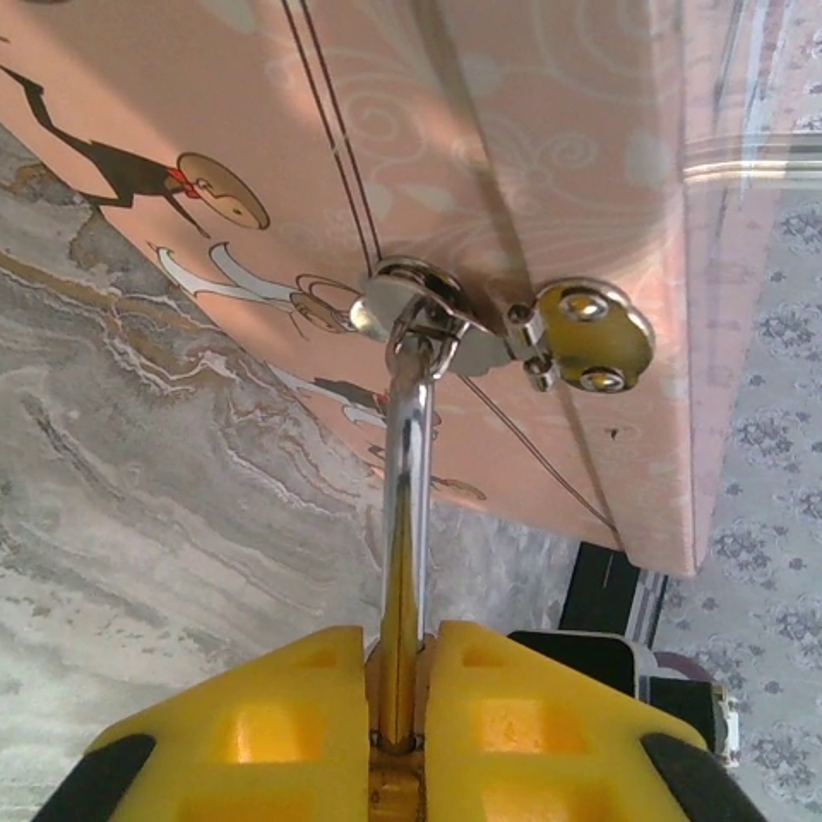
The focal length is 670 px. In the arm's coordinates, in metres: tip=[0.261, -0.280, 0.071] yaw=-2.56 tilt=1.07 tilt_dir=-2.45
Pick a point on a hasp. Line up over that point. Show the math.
Hasp: pixel (418, 310)
Where the gripper would land: (114, 557)
Gap right in the picture ≈ 0.008 m
Gap up in the picture ≈ 0.049 m
Picture right, in the arm's axes = (cos(yaw), sin(yaw)) = (cos(-2.56), sin(-2.56)) = (-0.836, -0.549)
Picture up, in the arm's axes = (-sin(yaw), cos(yaw)) = (0.549, -0.836)
Move = gap right × picture right + gap up × picture up = 0.008 × (-0.836, -0.549) + 0.049 × (0.549, -0.836) = (0.020, -0.045) m
New position = tip + move = (0.261, -0.280) + (0.020, -0.045) = (0.281, -0.325) m
Length of the move = √(0.020² + (-0.045)²) = 0.049 m
Already lined up (within 0.02 m)? 0.049 ≥ 0.02, so no
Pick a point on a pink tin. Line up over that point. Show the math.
Pink tin: pixel (512, 137)
Where the gripper would land: (114, 557)
Gap right in the picture ≈ -0.007 m, ignoring height (the point only appears right of the landing spot because of the viewpoint)
Gap up in the picture ≈ 0.067 m
Picture right, in the arm's axes = (cos(yaw), sin(yaw)) = (cos(-2.56), sin(-2.56)) = (-0.836, -0.549)
Picture up, in the arm's axes = (-sin(yaw), cos(yaw)) = (0.549, -0.836)
Move = gap right × picture right + gap up × picture up = -0.007 × (-0.836, -0.549) + 0.067 × (0.549, -0.836) = (0.043, -0.052) m
New position = tip + move = (0.261, -0.280) + (0.043, -0.052) = (0.304, -0.332) m
Length of the move = √(0.043² + (-0.052)²) = 0.067 m
Already lined up (within 0.02 m)? 0.067 ≥ 0.02, so no
